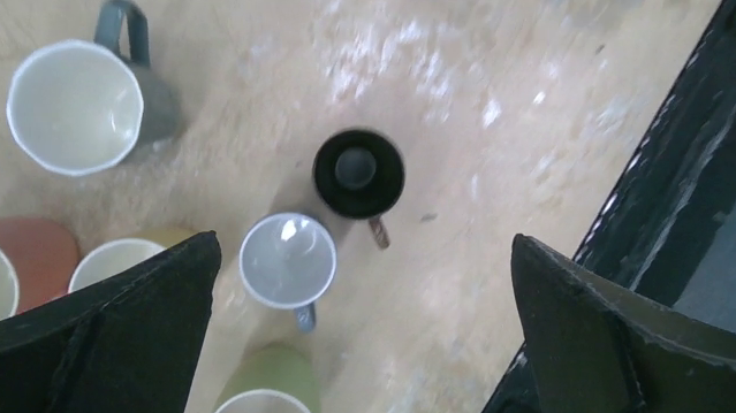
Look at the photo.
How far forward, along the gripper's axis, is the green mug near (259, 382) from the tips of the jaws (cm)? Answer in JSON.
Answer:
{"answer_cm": 3.7}
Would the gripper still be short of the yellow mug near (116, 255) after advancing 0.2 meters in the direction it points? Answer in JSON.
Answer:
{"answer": false}
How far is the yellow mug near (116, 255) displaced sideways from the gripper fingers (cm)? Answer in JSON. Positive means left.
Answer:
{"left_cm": 17.9}
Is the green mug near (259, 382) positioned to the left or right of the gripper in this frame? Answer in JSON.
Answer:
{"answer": "left"}
